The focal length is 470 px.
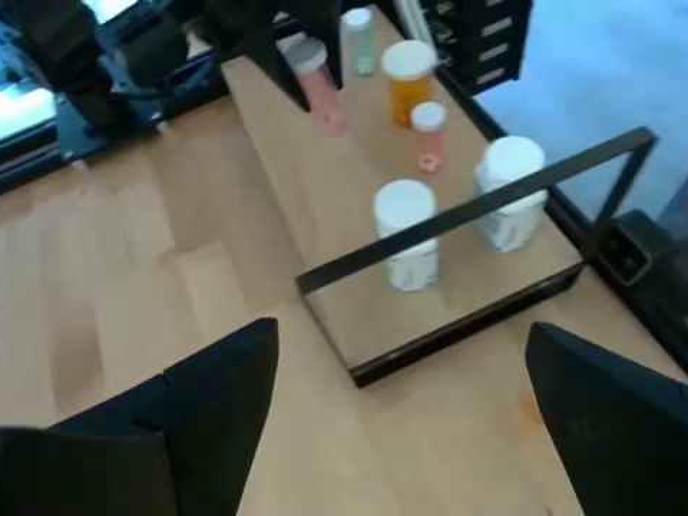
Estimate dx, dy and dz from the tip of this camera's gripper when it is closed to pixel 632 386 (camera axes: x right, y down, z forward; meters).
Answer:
(0.031, 0.000, -0.039)

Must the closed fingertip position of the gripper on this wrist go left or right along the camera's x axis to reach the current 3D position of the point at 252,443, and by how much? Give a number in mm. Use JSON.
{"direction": "left", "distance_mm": 32}

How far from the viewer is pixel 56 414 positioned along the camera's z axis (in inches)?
16.19

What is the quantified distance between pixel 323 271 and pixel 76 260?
0.383 m

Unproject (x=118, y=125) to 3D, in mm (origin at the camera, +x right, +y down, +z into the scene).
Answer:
(-268, -157, 560)

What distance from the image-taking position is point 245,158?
52.9 centimetres

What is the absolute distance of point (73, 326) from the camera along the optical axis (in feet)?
1.493

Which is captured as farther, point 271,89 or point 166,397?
point 271,89

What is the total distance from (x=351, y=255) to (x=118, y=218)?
38.4 centimetres

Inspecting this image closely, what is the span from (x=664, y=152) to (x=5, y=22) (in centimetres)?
159.0

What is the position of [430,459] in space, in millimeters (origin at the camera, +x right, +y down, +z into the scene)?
(65, 150, 340)

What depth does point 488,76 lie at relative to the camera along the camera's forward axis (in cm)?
72.8

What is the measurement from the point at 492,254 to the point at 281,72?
0.684 feet

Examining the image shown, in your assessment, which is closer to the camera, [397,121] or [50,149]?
[397,121]

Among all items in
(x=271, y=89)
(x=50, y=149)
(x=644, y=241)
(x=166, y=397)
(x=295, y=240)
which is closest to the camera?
(x=166, y=397)

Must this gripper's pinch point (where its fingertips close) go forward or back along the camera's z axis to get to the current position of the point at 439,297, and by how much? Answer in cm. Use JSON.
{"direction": "forward", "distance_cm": 24.6}

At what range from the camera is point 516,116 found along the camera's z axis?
5.041ft

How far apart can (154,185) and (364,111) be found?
0.828ft

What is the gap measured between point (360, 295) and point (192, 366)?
0.291 m

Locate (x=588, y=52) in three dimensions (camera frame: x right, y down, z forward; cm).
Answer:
(88.9, -74.8, 164.6)

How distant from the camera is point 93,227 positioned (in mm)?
516

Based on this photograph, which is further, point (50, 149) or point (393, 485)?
point (50, 149)

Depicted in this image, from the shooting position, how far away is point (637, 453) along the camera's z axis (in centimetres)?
6.7

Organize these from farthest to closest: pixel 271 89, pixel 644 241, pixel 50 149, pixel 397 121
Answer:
pixel 50 149
pixel 271 89
pixel 397 121
pixel 644 241

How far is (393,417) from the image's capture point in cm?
36.0

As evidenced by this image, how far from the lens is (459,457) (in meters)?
0.337

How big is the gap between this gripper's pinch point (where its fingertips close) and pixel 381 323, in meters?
0.246
